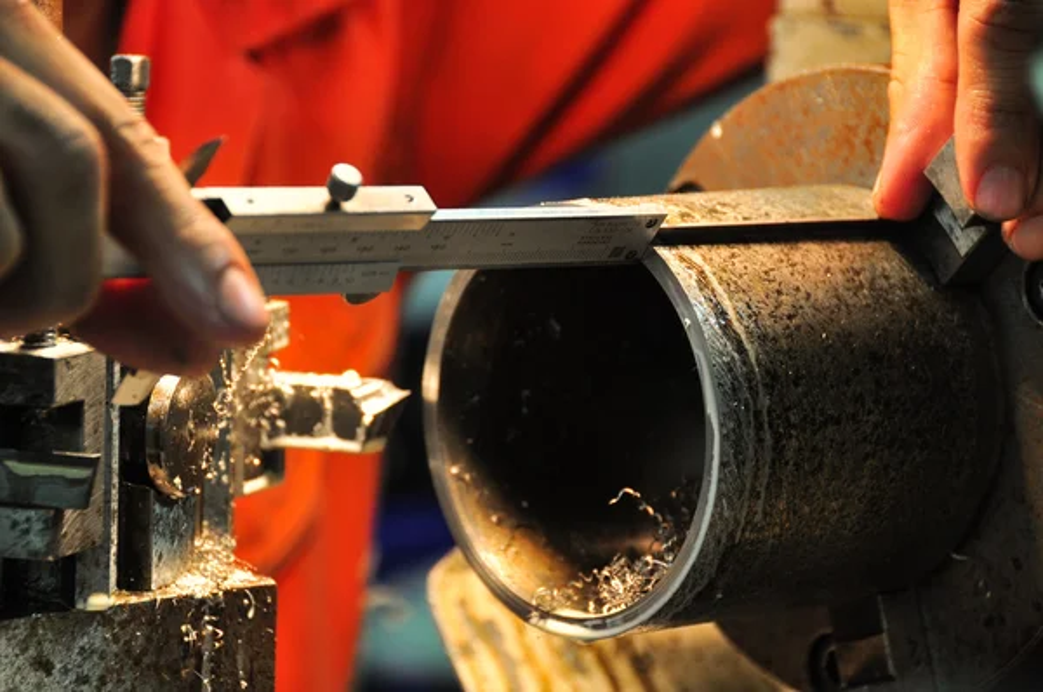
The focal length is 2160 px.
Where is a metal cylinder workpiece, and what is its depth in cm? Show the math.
Location: (706, 432)
Endpoints: (430, 452), (998, 405)
Size in the image = √((998 − 430)² + (452 − 405)²) = 570 px
Real size ≈ 18.3 cm
Distance from the camera = focal length × real size / size in the image = 2160 × 18.3 / 570 = 69.3 cm
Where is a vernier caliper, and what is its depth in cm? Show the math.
Location: (480, 239)
Endpoints: (110, 249), (871, 212)
Size in the image = √((871 − 110)² + (249 − 212)²) = 762 px
Real size ≈ 21.7 cm
Distance from the camera = focal length × real size / size in the image = 2160 × 21.7 / 762 = 61.5 cm
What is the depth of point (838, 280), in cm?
68.4
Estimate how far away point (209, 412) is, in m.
0.684
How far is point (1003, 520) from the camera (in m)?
0.701
